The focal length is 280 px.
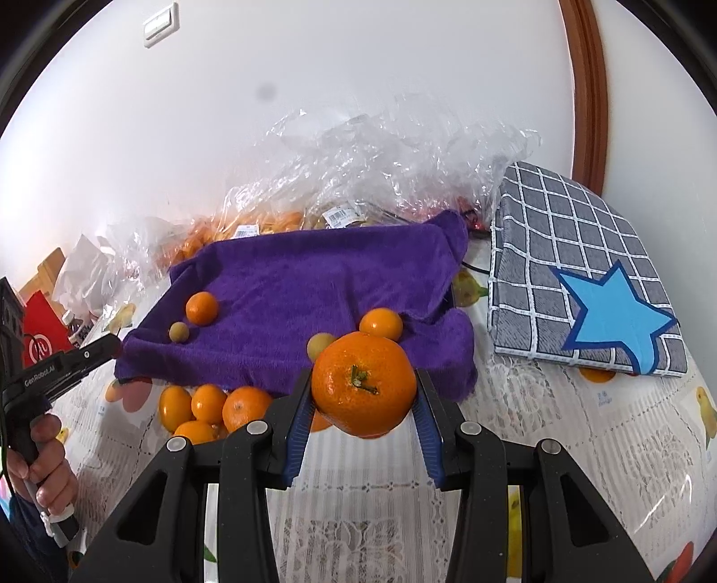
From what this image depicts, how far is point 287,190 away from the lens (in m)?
0.41

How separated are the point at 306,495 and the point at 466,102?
56.2cm

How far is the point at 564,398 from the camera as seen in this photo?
160mm

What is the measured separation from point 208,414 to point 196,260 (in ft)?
0.80

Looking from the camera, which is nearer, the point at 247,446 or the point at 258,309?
the point at 247,446

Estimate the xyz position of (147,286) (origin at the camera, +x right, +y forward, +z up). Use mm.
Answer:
(-363, 360, 31)

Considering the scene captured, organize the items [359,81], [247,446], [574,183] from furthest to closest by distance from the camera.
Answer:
[359,81]
[574,183]
[247,446]

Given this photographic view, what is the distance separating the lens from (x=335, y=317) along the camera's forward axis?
0.849 feet

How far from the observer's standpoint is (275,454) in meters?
0.07

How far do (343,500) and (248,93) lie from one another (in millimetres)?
565

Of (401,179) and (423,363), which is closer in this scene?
(423,363)

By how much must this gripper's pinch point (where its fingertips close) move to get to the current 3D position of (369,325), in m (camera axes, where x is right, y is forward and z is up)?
(0.003, 0.083, 0.021)

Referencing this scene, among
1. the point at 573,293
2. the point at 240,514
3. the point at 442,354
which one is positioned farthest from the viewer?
the point at 573,293

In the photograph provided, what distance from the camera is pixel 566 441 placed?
13.6cm

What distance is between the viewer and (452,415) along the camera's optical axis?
84 mm

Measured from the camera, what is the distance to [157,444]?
16.8 cm

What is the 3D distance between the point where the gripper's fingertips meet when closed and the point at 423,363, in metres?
0.07

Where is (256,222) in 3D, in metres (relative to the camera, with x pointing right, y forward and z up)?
(-0.169, 0.400, 0.131)

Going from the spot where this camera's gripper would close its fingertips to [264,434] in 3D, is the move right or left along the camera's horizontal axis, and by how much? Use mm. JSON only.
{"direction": "left", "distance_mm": 31}

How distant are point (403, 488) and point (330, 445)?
0.06 metres

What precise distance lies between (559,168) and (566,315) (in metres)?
0.43

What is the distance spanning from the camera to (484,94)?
0.34m

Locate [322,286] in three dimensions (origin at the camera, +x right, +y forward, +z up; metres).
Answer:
(-0.044, 0.299, 0.020)

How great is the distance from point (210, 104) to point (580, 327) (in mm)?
628

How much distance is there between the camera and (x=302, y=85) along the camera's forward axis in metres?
0.35

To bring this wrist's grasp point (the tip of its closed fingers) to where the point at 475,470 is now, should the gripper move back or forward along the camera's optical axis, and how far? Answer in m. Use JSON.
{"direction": "back", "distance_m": 0.071}

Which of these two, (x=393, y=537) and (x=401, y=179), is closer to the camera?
(x=393, y=537)
